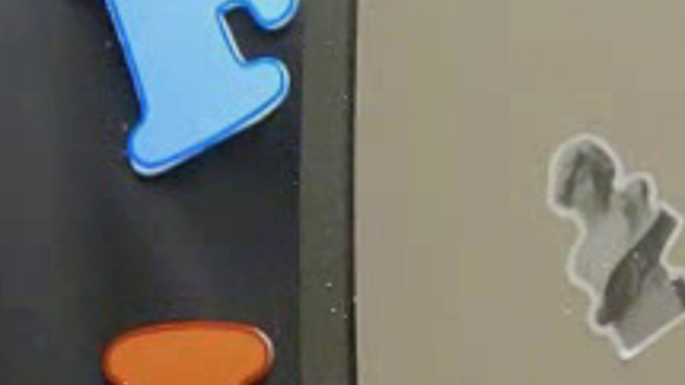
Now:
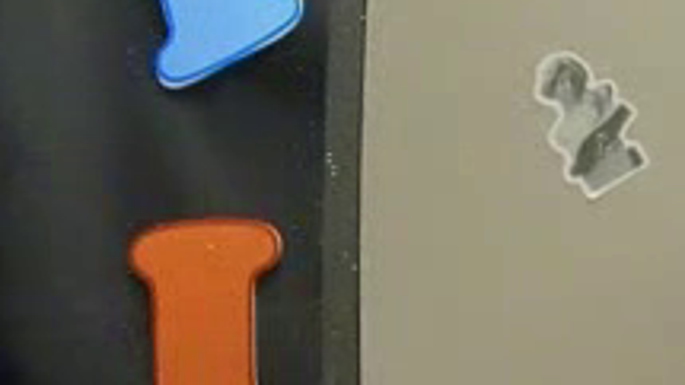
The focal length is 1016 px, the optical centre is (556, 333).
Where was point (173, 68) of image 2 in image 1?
[148, 152]
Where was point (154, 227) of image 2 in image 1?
[132, 332]
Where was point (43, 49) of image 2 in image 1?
[4, 133]
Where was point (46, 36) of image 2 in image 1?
[8, 119]
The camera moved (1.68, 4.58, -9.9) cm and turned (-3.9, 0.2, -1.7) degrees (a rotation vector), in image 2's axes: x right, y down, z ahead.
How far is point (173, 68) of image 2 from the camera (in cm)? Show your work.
In image 1: (148, 152)
Lens distortion: too large to triangulate
Depth ≈ 95.7 cm
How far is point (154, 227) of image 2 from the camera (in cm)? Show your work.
In image 1: (132, 332)
Lens distortion: too large to triangulate
Depth ≈ 95.9 cm
